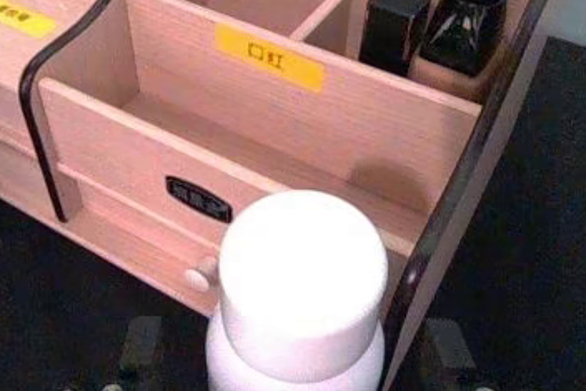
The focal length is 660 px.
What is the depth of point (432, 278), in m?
0.242
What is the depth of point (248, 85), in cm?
27.8
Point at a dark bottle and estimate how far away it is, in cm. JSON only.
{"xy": [461, 39], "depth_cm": 23.5}
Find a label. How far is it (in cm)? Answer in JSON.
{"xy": [240, 45], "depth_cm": 26.7}
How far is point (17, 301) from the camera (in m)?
0.287
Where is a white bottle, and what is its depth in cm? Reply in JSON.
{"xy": [295, 333], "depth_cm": 12.5}
